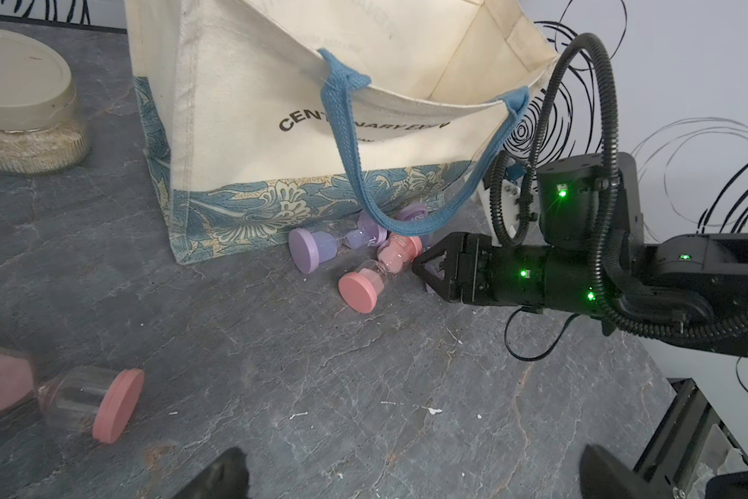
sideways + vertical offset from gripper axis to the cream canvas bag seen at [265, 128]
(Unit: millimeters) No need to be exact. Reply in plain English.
Translate 109 mm left and 48 mm up.
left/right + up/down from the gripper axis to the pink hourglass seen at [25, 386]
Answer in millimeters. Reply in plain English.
It's 244 mm left and 82 mm down in the gripper's frame.
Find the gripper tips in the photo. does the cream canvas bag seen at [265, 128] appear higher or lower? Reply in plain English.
In the photo, the cream canvas bag seen at [265, 128] appears higher than the gripper tips.
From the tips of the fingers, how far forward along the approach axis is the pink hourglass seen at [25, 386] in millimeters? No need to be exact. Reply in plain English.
Looks like 103 mm.
